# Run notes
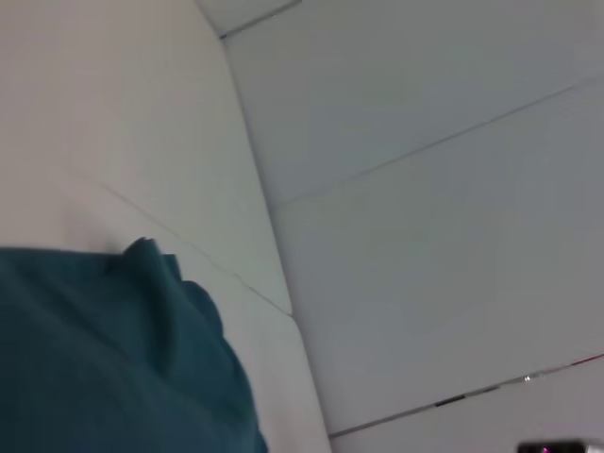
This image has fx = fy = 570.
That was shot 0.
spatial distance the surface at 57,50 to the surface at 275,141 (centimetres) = 58
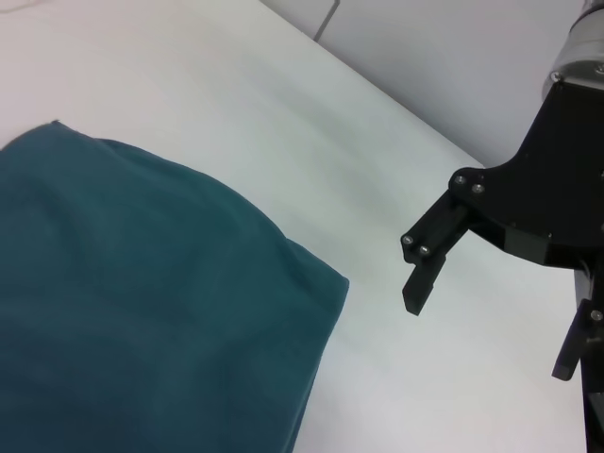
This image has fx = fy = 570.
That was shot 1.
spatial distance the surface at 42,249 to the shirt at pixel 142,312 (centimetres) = 6
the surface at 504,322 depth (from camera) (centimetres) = 52
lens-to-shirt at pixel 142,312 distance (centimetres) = 29
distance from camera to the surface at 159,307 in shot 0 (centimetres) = 40
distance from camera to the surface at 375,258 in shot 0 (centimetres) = 90
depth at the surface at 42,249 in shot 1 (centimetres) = 29
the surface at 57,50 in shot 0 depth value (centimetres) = 47
